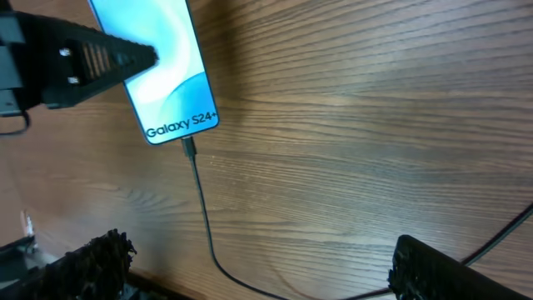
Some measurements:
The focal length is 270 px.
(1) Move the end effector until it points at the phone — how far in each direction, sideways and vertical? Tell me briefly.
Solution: Just 8.9 centimetres left and 1.6 centimetres up.
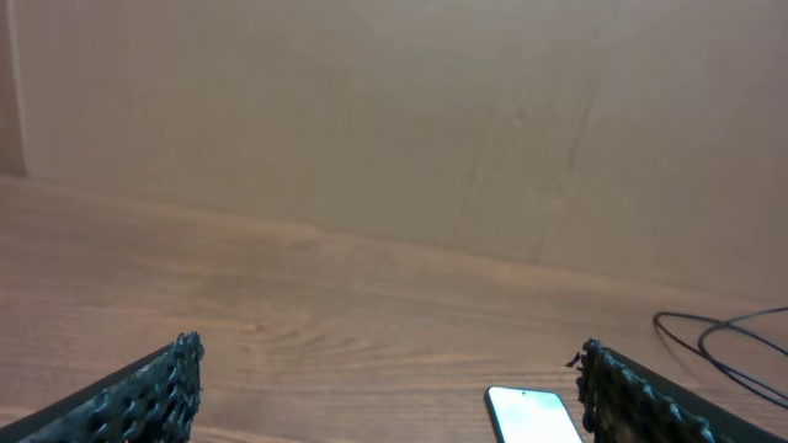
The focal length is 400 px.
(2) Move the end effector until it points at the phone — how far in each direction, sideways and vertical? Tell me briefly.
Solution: Just 12.3 centimetres right and 24.4 centimetres down.
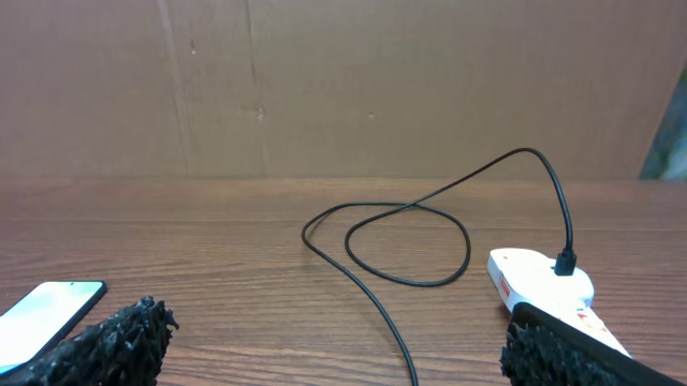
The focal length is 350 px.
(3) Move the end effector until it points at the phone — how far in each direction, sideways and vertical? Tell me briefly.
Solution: Just 28.6 centimetres left and 17.6 centimetres down.
